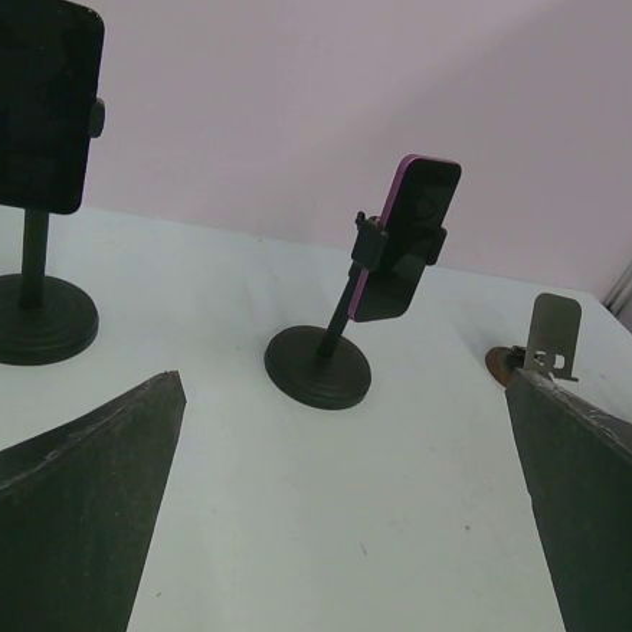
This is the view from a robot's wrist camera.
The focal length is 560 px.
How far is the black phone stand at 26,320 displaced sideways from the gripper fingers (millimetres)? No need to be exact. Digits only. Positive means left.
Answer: +272
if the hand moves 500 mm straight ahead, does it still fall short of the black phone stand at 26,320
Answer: No.
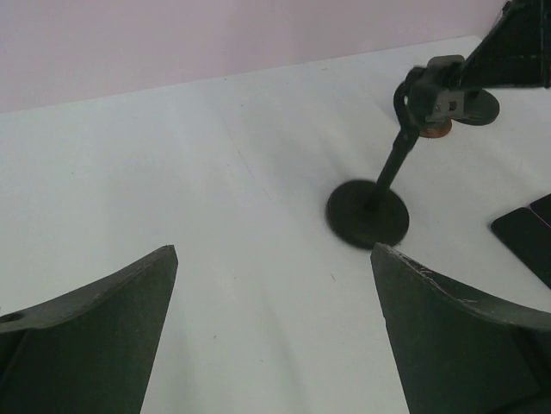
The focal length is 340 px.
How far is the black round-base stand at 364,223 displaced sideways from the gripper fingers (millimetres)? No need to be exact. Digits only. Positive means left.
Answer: -115
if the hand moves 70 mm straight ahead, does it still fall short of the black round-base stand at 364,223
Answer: Yes.
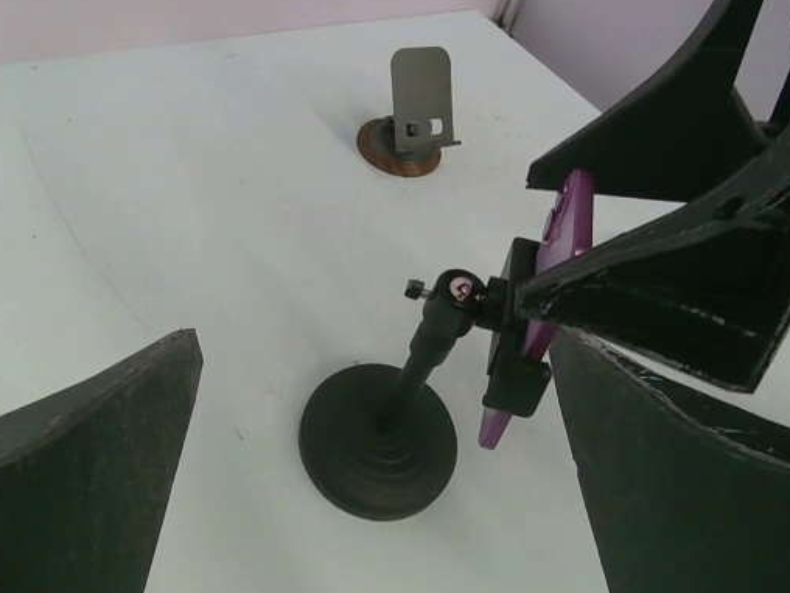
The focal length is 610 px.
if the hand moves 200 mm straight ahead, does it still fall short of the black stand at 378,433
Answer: No.
